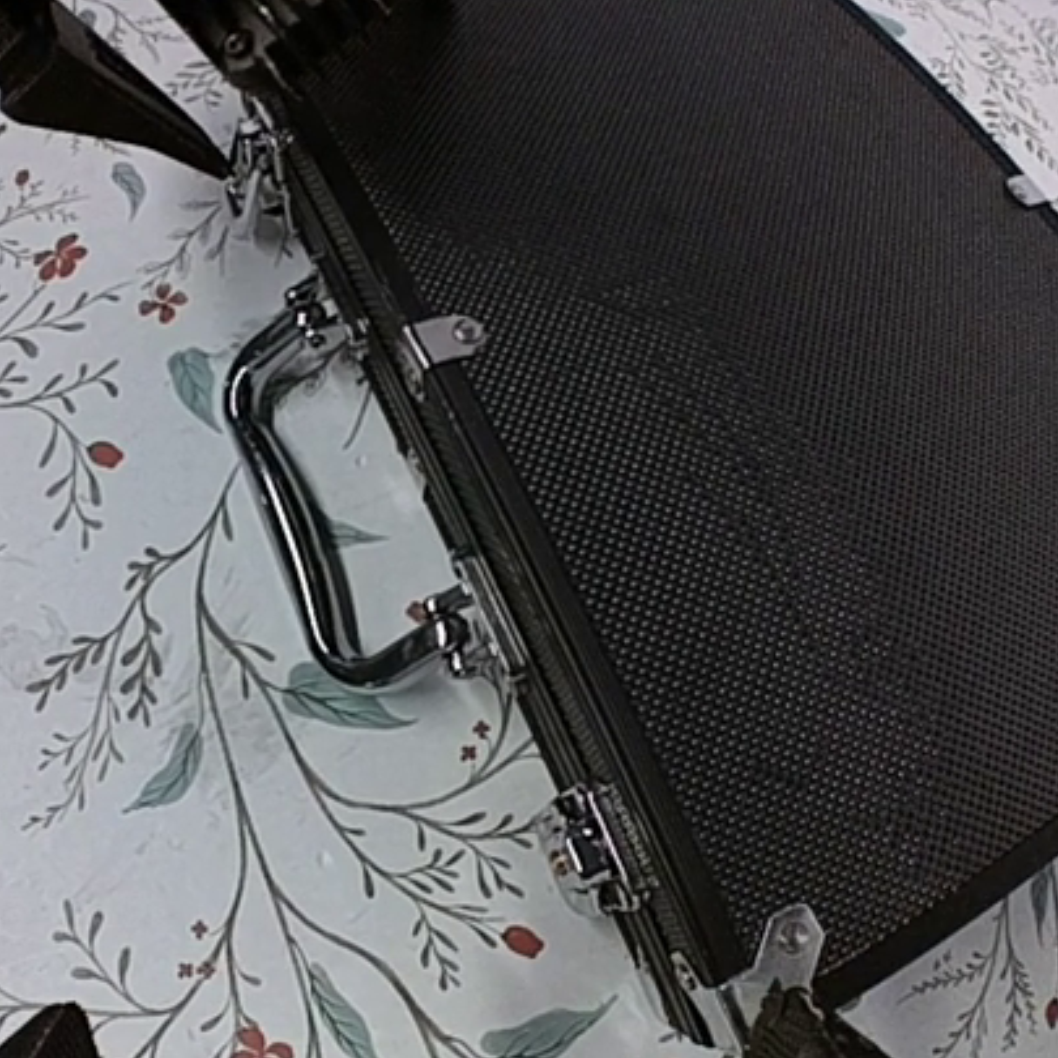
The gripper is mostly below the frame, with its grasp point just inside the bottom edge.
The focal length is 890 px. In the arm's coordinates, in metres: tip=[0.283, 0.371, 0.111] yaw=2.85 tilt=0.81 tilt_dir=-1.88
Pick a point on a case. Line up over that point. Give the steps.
Case: at (803, 369)
Where the gripper would land: (418, 992)
Error right in the image ≈ 0.085 m
Error up in the image ≈ 0.123 m
Image right, in the arm's axes = (cos(yaw), sin(yaw)) = (cos(2.85), sin(2.85)) = (-0.958, 0.287)
Image up, in the arm's axes = (-sin(yaw), cos(yaw)) = (-0.287, -0.958)
Move = error right × image right + error up × image up = 0.085 × (-0.958, 0.287) + 0.123 × (-0.287, -0.958) = (-0.117, -0.093) m
Target = tip + move = (0.283, 0.371) + (-0.117, -0.093) = (0.166, 0.278) m
Length of the move = √((-0.117)² + (-0.093)²) = 0.149 m
Already lined up (within 0.02 m)? 0.149 ≥ 0.02, so no
